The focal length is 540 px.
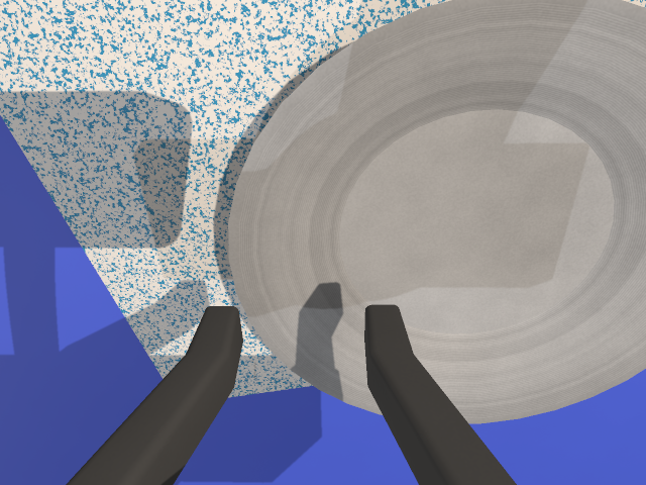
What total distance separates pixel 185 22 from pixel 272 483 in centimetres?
23.0

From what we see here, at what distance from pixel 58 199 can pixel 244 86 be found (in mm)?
79

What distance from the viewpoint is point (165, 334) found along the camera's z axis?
0.724 feet

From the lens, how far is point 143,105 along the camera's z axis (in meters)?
0.164

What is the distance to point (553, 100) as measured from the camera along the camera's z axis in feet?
0.499

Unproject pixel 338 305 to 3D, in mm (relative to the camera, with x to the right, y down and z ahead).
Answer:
(6, 23, 198)

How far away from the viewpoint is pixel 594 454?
259 millimetres

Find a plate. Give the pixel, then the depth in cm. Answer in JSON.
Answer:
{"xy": [459, 205], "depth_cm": 17.6}

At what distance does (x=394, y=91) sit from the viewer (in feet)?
0.482

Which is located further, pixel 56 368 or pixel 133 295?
pixel 56 368

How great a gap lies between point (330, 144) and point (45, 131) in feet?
0.299

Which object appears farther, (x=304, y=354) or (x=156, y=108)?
(x=304, y=354)

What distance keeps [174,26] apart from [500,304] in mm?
144

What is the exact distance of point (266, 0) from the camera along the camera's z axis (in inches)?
5.75

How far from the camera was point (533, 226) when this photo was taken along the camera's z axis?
0.180 m

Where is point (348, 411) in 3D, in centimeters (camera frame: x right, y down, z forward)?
(1.2, 7.7, 24.7)

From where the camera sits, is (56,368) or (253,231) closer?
(253,231)

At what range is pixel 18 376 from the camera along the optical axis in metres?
0.240
